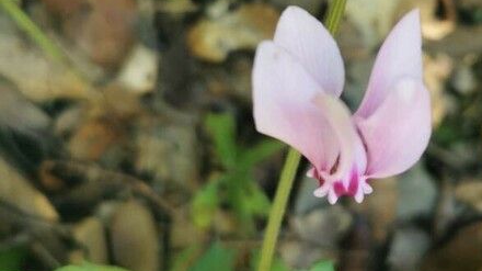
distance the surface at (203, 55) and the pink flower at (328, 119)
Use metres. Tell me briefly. Straight line: 0.076m.
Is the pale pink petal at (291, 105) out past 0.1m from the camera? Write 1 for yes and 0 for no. 1
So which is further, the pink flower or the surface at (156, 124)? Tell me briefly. My answer is the surface at (156, 124).
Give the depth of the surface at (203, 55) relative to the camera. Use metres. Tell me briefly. Close to 0.236m.
